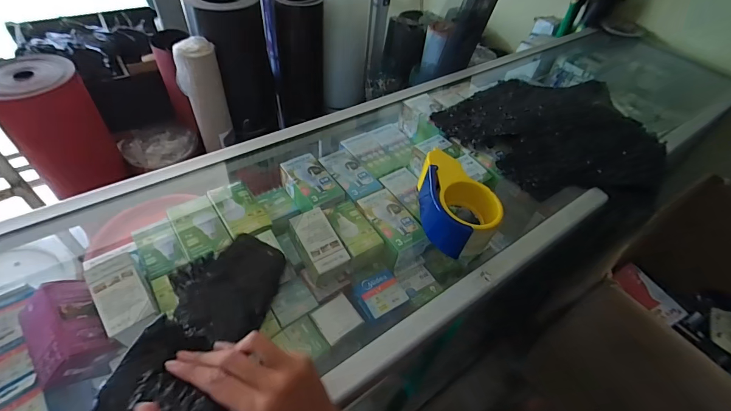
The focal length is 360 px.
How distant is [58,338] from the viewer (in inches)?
16.56

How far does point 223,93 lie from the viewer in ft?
4.19

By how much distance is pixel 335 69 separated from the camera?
150.1cm

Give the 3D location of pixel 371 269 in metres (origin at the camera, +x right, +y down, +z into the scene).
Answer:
(0.009, 0.104, 0.582)

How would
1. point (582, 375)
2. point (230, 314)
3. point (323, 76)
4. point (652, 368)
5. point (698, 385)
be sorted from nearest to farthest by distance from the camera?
point (230, 314), point (698, 385), point (652, 368), point (582, 375), point (323, 76)

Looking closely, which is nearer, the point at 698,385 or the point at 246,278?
the point at 246,278

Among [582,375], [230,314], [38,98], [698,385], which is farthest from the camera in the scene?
[38,98]

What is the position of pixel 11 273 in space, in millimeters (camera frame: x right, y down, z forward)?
(-789, 153, 794)

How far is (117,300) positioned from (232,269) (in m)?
0.20

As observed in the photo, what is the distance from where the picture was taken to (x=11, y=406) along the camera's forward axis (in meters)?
0.41

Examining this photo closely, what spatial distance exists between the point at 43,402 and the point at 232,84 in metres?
1.13

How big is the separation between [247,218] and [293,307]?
0.15 meters

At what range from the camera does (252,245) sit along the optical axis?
400mm

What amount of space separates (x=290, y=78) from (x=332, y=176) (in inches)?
39.68

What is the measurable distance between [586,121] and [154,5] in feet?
5.72

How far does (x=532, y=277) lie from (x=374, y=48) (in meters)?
1.73

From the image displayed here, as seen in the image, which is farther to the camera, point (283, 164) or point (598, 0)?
point (598, 0)

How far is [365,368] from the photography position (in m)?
0.37

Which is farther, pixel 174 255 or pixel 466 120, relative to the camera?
pixel 466 120

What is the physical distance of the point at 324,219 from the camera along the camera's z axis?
559 millimetres

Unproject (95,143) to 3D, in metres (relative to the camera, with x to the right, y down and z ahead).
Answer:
(-0.958, -0.221, 1.261)

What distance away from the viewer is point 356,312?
527 mm

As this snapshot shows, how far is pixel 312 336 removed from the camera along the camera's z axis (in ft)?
1.63
